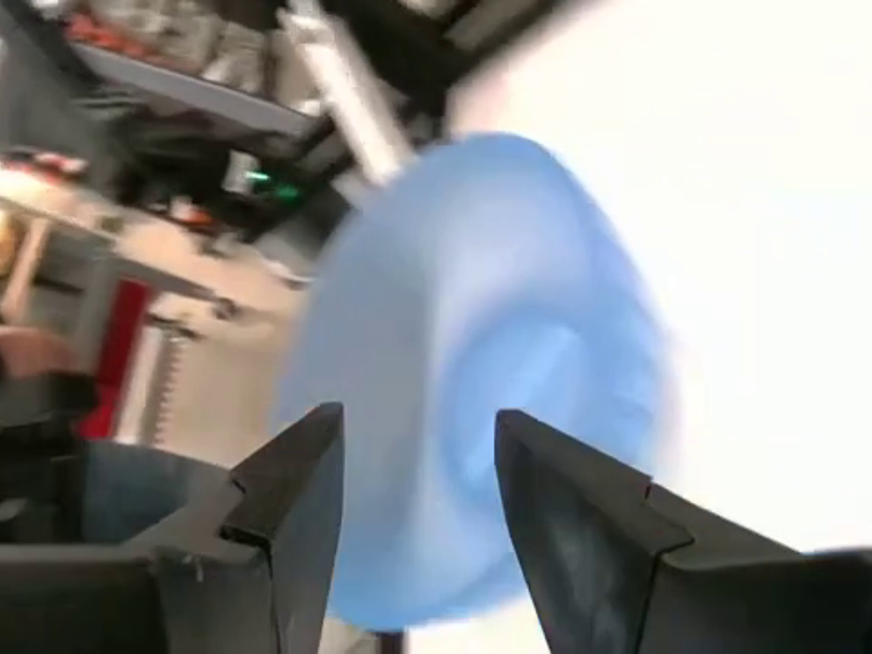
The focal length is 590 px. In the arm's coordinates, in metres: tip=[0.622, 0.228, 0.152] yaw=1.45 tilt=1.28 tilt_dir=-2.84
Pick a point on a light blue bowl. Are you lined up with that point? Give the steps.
Light blue bowl: at (478, 317)
Where the gripper would land, going straight down: (763, 569)
Offset right in the picture ≈ -0.066 m
Offset up in the picture ≈ 0.131 m
Picture right, in the arm's axes = (cos(yaw), sin(yaw)) = (cos(1.45), sin(1.45)) = (0.121, 0.993)
Picture up, in the arm's axes = (-sin(yaw), cos(yaw)) = (-0.993, 0.121)
Move = offset right × picture right + offset up × picture up = -0.066 × (0.121, 0.993) + 0.131 × (-0.993, 0.121) = (-0.138, -0.050) m
Target = tip + move = (0.622, 0.228) + (-0.138, -0.050) = (0.484, 0.178) m
Length of the move = √((-0.138)² + (-0.050)²) = 0.147 m
Lined up (within 0.02 m)? 0.147 ≥ 0.02, so no
